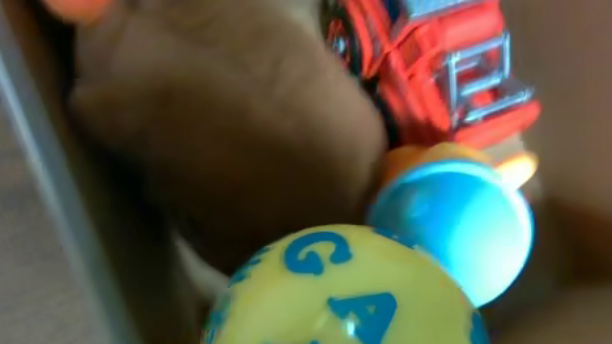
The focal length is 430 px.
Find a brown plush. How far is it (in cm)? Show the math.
Pixel: (219, 140)
Endpoints: (150, 185), (316, 35)
Size in pixels = sqrt((316 - 150)^2 + (185 - 35)^2) = 224 px
Real size: about 6.4 cm
Distance from the camera = focal length * real size / size in pixels = 430 * 6.4 / 224 = 12.3 cm
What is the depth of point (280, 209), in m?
0.12
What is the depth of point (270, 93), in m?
0.11
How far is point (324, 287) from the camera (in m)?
0.08
